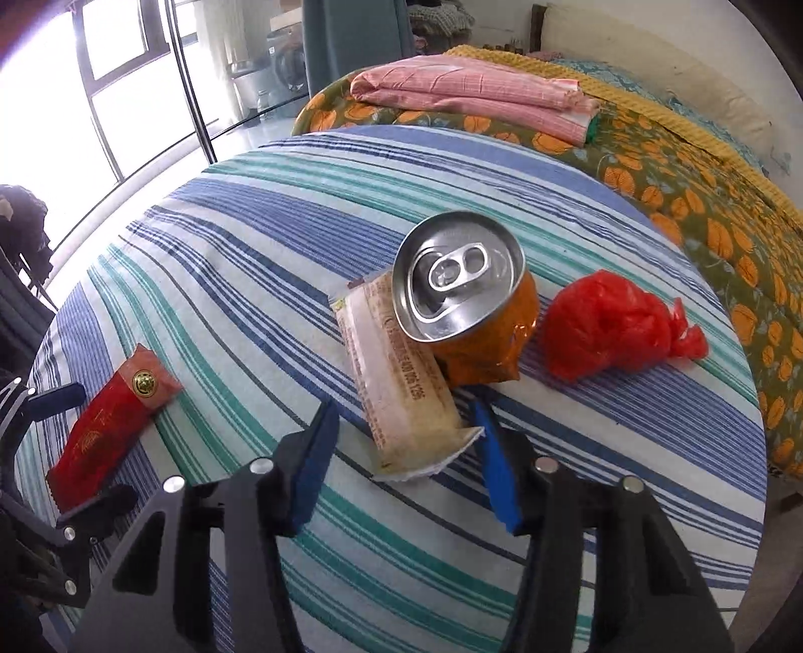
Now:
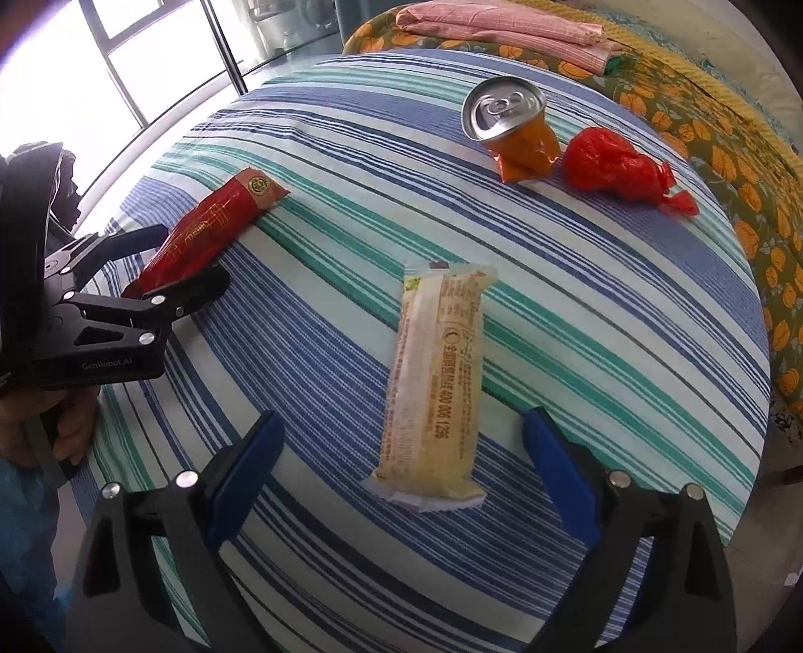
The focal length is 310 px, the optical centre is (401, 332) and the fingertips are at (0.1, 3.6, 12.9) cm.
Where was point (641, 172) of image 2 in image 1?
[649, 334]
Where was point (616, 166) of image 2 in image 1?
[617, 335]
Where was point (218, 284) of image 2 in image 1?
[125, 500]
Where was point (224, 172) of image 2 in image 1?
[134, 316]
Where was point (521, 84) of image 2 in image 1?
[487, 225]
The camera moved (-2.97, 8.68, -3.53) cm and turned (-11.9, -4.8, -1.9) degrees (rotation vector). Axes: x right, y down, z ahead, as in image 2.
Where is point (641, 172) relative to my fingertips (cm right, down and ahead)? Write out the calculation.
Same point in image 1: (649, 334)
Lens distortion: too large to triangulate
Estimated depth ~ 13.2 cm
Right of the camera ~ 15.3 cm
Down from the camera ~ -10.3 cm
Offset = (right, down, depth) - fingertips = (15.3, -10.3, 13.2) - (0.1, 3.6, 12.9) = (15.2, -13.9, 0.3) cm
Would closing now pinch that exact spot? no
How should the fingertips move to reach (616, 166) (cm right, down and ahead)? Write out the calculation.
Same point in image 1: (617, 335)
Lens distortion: too large to triangulate
Estimated depth ~ 13.6 cm
Right of the camera ~ 13.4 cm
Down from the camera ~ -10.3 cm
Offset = (right, down, depth) - fingertips = (13.4, -10.3, 13.6) - (0.1, 3.6, 12.9) = (13.3, -13.9, 0.7) cm
Would closing now pinch that exact spot? no
